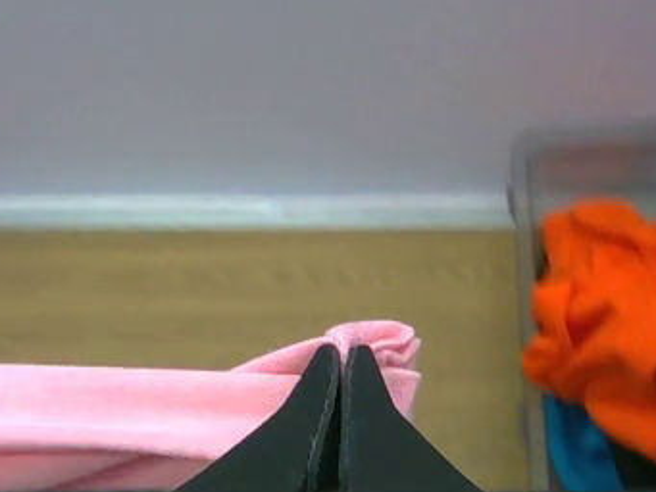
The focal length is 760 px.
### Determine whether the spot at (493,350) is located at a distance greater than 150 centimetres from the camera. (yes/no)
No

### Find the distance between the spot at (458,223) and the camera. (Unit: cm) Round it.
76 centimetres

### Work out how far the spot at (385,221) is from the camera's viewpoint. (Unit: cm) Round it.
77 centimetres

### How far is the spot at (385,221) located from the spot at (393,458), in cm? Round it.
69 centimetres

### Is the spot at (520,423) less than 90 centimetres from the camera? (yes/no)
Yes

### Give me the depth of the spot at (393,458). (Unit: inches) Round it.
4 inches

